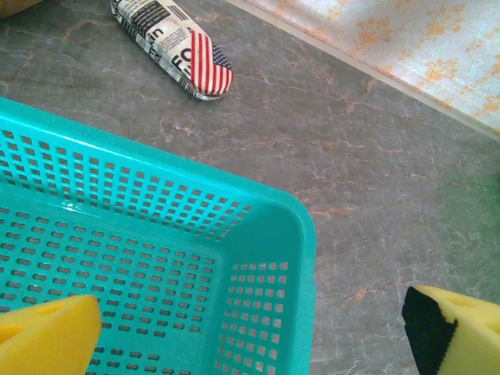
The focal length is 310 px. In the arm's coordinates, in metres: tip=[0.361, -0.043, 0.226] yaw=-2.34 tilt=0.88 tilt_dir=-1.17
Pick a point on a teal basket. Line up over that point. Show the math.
Teal basket: pixel (301, 235)
Going straight down, the gripper lands at: (155, 299)
Error right in the image ≈ 0.090 m
Error up in the image ≈ 0.045 m
Image right, in the arm's axes = (cos(yaw), sin(yaw)) = (cos(-2.34), sin(-2.34)) = (-0.696, -0.718)
Image up, in the arm's axes = (-sin(yaw), cos(yaw)) = (0.718, -0.696)
Move = error right × image right + error up × image up = 0.090 × (-0.696, -0.718) + 0.045 × (0.718, -0.696) = (-0.030, -0.096) m
Target = tip + move = (0.361, -0.043) + (-0.030, -0.096) = (0.331, -0.139) m
Distance to move = √((-0.030)² + (-0.096)²) = 0.101 m
Lined up to begin with (within 0.02 m)? 0.101 ≥ 0.02, so no
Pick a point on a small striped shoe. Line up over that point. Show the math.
Small striped shoe: pixel (176, 47)
Going straight down, the gripper lands at: (155, 299)
Error right in the image ≈ -0.005 m (measured in the arm's xy plane; from this camera angle, the point appears right of the landing spot)
Error up in the image ≈ 0.254 m
Image right, in the arm's axes = (cos(yaw), sin(yaw)) = (cos(-2.34), sin(-2.34)) = (-0.696, -0.718)
Image up, in the arm's axes = (-sin(yaw), cos(yaw)) = (0.718, -0.696)
Move = error right × image right + error up × image up = -0.005 × (-0.696, -0.718) + 0.254 × (0.718, -0.696) = (0.186, -0.173) m
Target = tip + move = (0.361, -0.043) + (0.186, -0.173) = (0.547, -0.216) m
Distance to move = √(0.186² + (-0.173)²) = 0.254 m
Lined up to begin with (within 0.02 m)? 0.254 ≥ 0.02, so no
